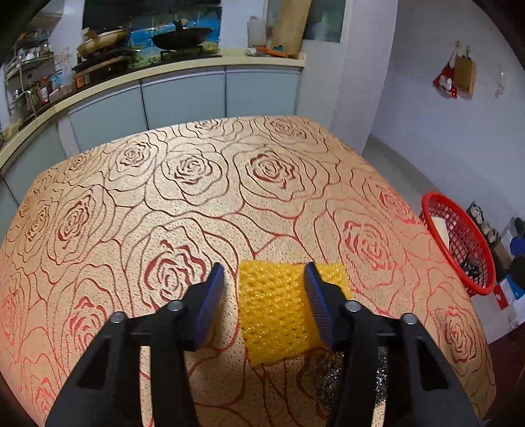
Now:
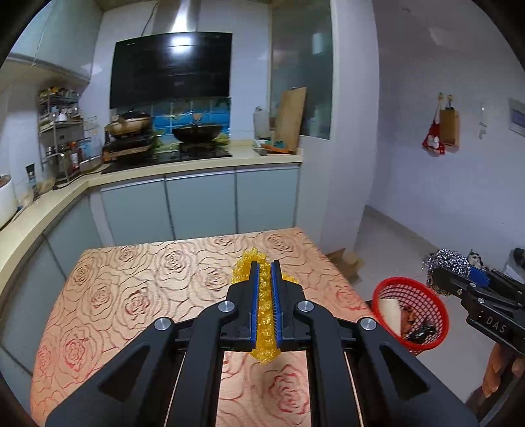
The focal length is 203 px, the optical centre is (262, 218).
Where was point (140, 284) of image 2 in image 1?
[84, 193]
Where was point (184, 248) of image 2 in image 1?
[151, 138]
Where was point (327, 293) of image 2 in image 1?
[368, 193]
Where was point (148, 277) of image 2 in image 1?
[96, 181]
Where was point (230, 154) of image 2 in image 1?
[220, 55]
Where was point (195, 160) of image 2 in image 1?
[178, 62]
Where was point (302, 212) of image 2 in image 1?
hidden
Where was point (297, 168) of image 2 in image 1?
[297, 73]
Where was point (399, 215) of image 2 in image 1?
[401, 148]
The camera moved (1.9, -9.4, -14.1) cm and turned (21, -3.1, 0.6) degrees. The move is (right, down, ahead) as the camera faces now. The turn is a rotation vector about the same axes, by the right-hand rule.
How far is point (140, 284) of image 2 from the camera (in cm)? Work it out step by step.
In image 1: (84, 193)
Lens distortion: too large to triangulate
Depth ≈ 34.7 cm
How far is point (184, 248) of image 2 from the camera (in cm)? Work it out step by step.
In image 1: (151, 138)
Lens distortion: too large to triangulate
Depth ≈ 47.1 cm
